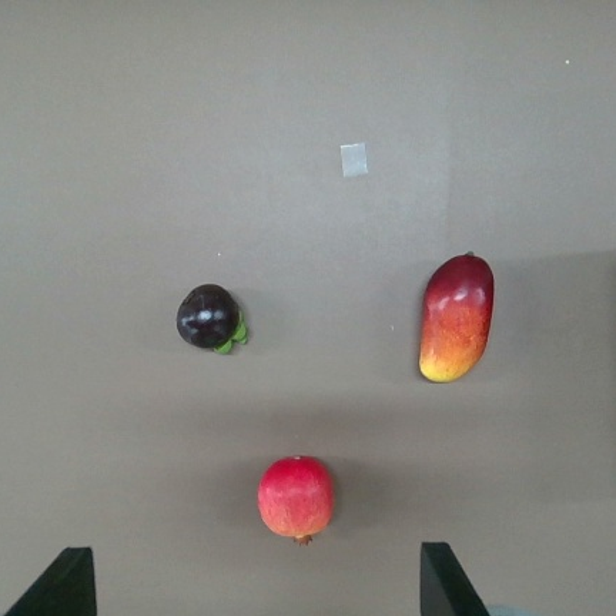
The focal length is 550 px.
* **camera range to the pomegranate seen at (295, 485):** 52 centimetres.
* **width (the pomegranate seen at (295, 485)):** 7 centimetres.
